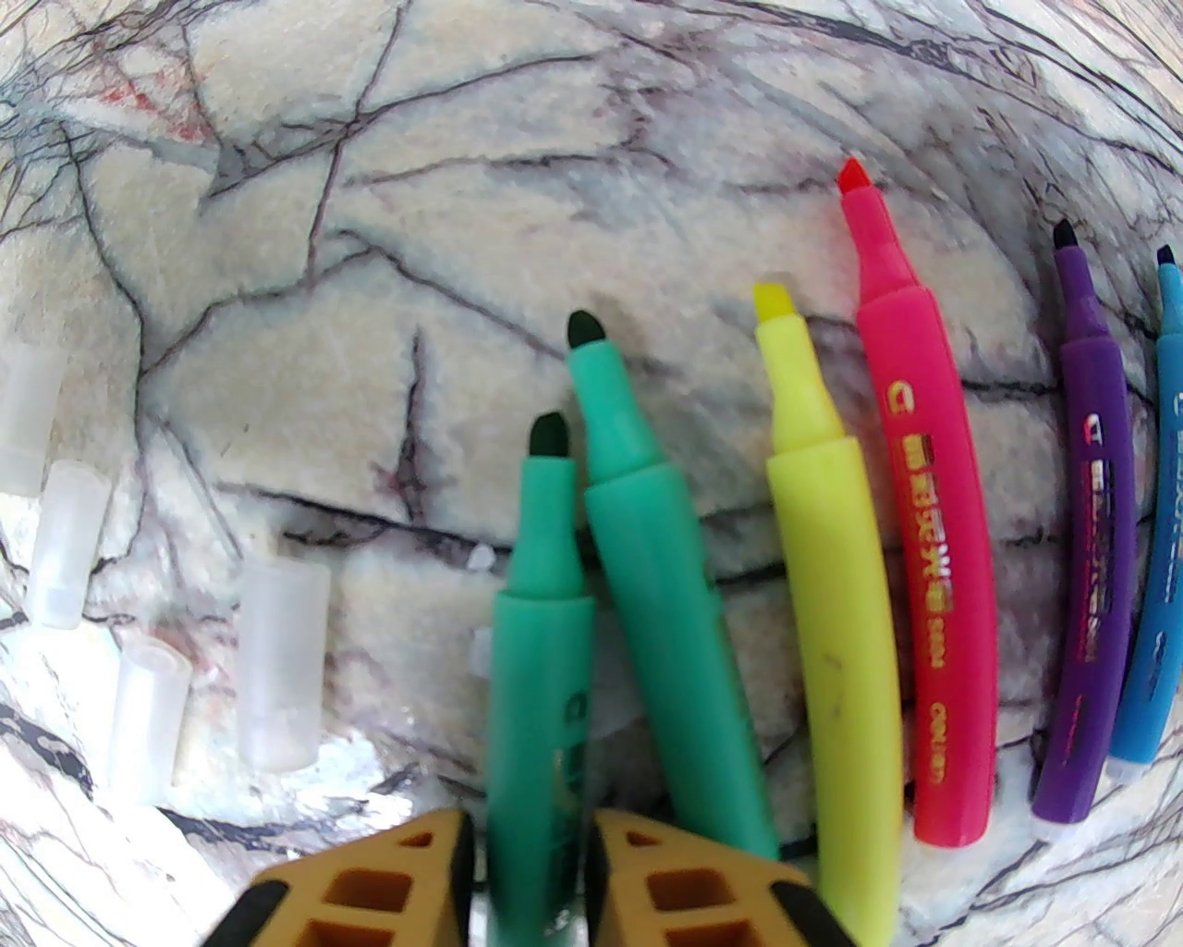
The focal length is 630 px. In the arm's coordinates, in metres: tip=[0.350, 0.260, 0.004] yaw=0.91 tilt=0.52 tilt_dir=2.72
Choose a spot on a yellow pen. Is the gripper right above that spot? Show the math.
Yellow pen: at (819, 485)
Spot straight below the gripper: (546, 787)
Error right in the image ≈ 0.039 m
Error up in the image ≈ 0.047 m
Image right, in the arm's axes = (cos(yaw), sin(yaw)) = (cos(0.91), sin(0.91)) = (0.614, 0.790)
Image up, in the arm's axes = (-sin(yaw), cos(yaw)) = (-0.790, 0.614)
Move = error right · image right + error up · image up = 0.039 · (0.614, 0.790) + 0.047 · (-0.790, 0.614) = (-0.013, 0.060) m
Target = tip + move = (0.350, 0.260) + (-0.013, 0.060) = (0.337, 0.320) m
Distance to move = √((-0.013)² + 0.060²) = 0.061 m
Lined up (within 0.02 m)? 0.061 ≥ 0.02, so no
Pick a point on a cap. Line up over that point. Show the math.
Cap: at (285, 593)
Spot straight below the gripper: (546, 787)
Error right in the image ≈ -0.046 m
Error up in the image ≈ 0.029 m
Image right, in the arm's axes = (cos(yaw), sin(yaw)) = (cos(0.91), sin(0.91)) = (0.614, 0.790)
Image up, in the arm's axes = (-sin(yaw), cos(yaw)) = (-0.790, 0.614)
Move = error right · image right + error up · image up = -0.046 · (0.614, 0.790) + 0.029 · (-0.790, 0.614) = (-0.051, -0.019) m
Target = tip + move = (0.350, 0.260) + (-0.051, -0.019) = (0.299, 0.241) m
Distance to move = √((-0.051)² + (-0.019)²) = 0.054 m
Lined up before moving (within 0.02 m)? 0.054 ≥ 0.02, so no
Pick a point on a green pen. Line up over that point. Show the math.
Green pen: at (642, 521)
Spot straight below the gripper: (546, 787)
Error right in the image ≈ 0.015 m
Error up in the image ≈ 0.043 m
Image right, in the arm's axes = (cos(yaw), sin(yaw)) = (cos(0.91), sin(0.91)) = (0.614, 0.790)
Image up, in the arm's axes = (-sin(yaw), cos(yaw)) = (-0.790, 0.614)
Move = error right · image right + error up · image up = 0.015 · (0.614, 0.790) + 0.043 · (-0.790, 0.614) = (-0.025, 0.038) m
Target = tip + move = (0.350, 0.260) + (-0.025, 0.038) = (0.325, 0.298) m
Distance to move = √((-0.025)² + 0.038²) = 0.045 m
Lined up before moving (within 0.02 m)? 0.045 ≥ 0.02, so no
